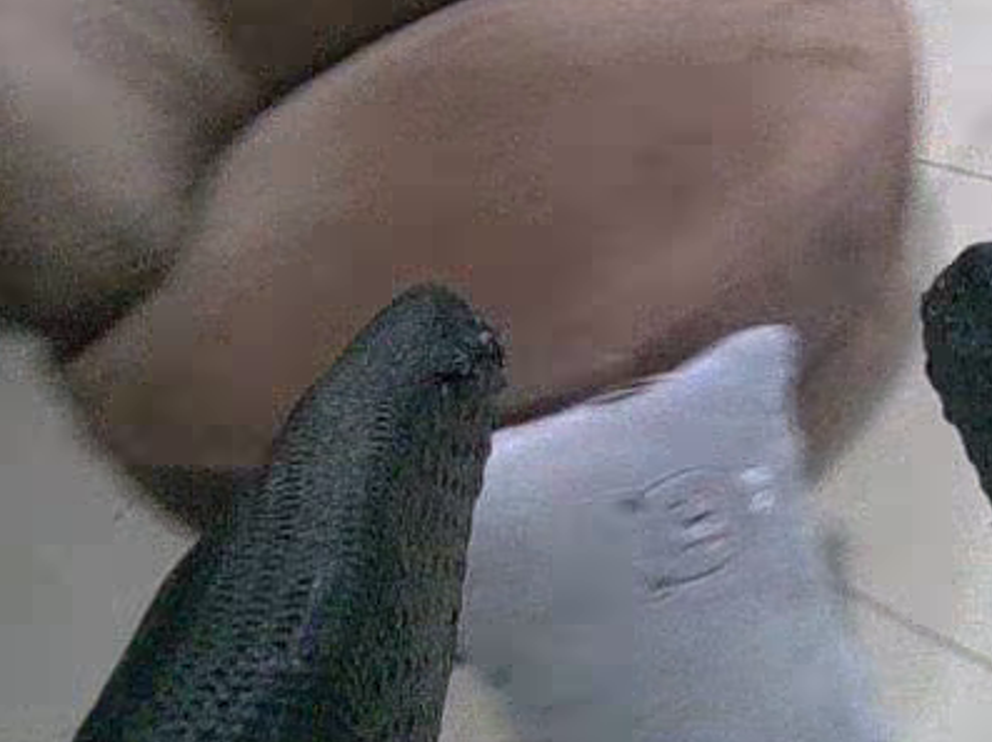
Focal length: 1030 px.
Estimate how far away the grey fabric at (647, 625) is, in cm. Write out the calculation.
Real size ≈ 22.7 cm
Opposite edges: (481, 670), (831, 577)
Size in the image = sqrt((831 - 481)^2 + (670 - 577)^2) = 362 px
Depth = focal length * real size / size in the image = 1030 * 22.7 / 362 = 64.6 cm
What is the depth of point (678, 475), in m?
0.588
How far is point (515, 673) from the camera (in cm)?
61.4
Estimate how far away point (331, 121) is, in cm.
86.5
